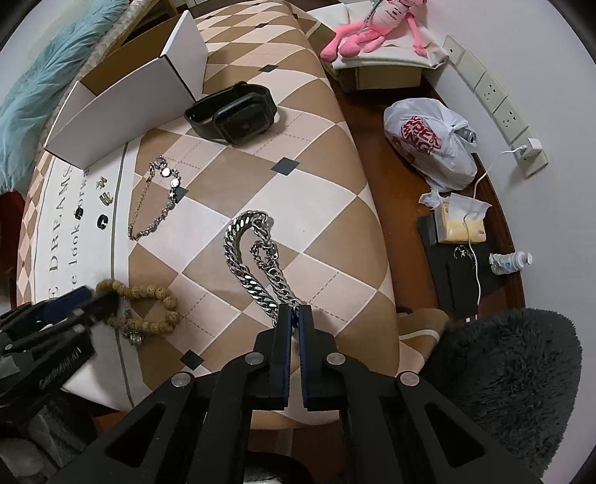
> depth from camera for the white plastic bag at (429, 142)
~17 inches
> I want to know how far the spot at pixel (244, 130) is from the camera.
~6 inches
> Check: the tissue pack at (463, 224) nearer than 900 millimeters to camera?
yes
